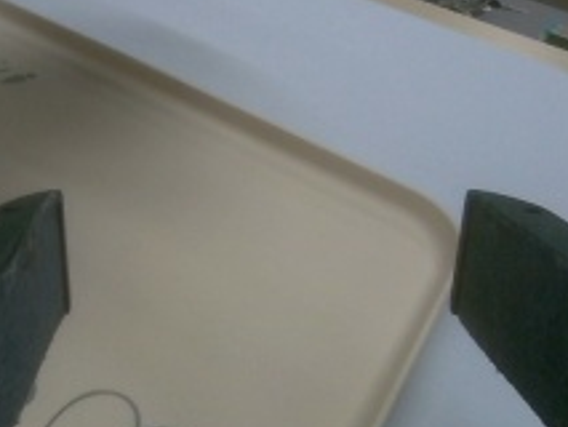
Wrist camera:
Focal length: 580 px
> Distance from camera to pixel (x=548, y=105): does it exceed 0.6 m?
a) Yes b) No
b
